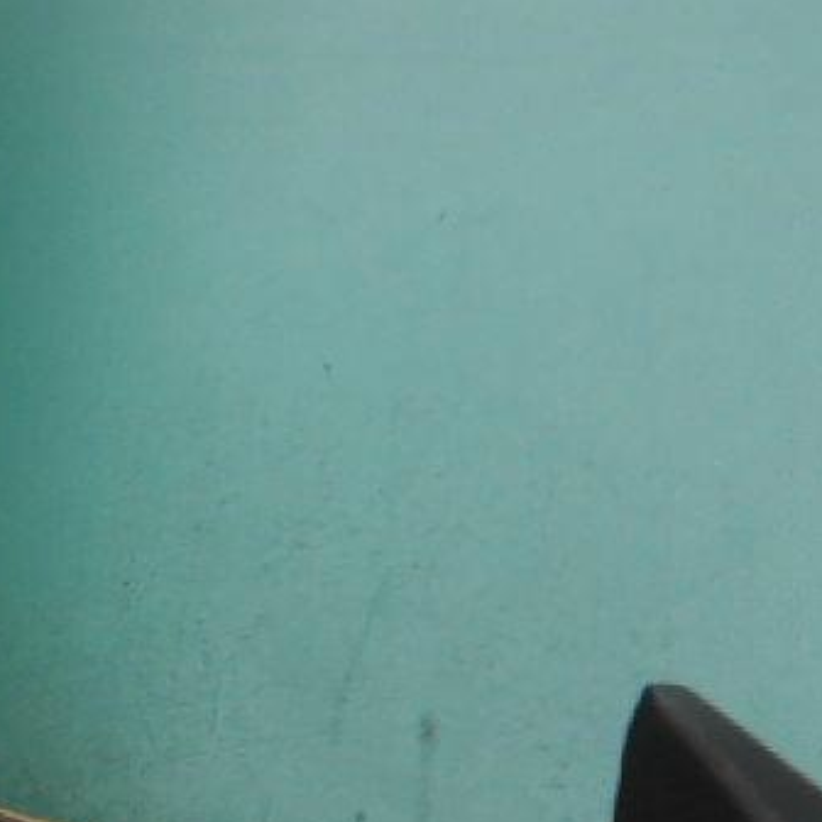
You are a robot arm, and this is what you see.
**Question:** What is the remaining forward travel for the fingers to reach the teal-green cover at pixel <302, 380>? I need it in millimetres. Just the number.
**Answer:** 349

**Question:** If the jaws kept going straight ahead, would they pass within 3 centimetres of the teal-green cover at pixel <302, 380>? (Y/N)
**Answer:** N

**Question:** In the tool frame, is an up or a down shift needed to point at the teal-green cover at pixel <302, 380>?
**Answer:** down

